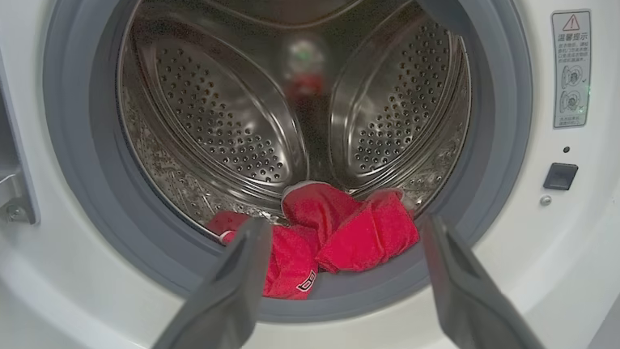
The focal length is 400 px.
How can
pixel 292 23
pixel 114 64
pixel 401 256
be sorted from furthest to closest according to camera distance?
pixel 292 23 > pixel 401 256 > pixel 114 64

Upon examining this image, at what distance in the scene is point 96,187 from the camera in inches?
11.56

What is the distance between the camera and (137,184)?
35.1 cm

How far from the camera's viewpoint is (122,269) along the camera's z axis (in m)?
0.33

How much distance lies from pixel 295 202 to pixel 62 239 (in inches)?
9.56

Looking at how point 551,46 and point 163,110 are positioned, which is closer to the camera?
point 551,46

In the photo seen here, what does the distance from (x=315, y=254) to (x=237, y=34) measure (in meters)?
0.37

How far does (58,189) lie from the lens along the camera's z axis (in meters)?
0.30

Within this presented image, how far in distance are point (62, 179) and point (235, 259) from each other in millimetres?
255

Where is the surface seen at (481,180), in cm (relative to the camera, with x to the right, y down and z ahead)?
(13.3, 0.5, 29.5)

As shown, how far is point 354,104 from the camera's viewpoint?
0.62 m

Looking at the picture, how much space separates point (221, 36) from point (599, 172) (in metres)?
0.51

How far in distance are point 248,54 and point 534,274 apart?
1.577 ft

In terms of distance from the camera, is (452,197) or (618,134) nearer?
(618,134)

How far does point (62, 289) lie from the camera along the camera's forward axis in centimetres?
33.2

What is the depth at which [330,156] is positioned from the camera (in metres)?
0.66

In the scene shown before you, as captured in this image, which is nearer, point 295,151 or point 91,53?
point 91,53

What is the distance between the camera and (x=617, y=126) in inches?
10.39

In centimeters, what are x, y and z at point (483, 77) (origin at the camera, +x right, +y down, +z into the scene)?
(12.2, -6.8, 26.9)

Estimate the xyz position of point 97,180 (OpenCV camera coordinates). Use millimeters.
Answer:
(-149, 5, 291)

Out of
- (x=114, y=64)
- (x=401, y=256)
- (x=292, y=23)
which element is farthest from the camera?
(x=292, y=23)

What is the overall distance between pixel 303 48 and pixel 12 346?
0.48 m

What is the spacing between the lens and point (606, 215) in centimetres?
28.6
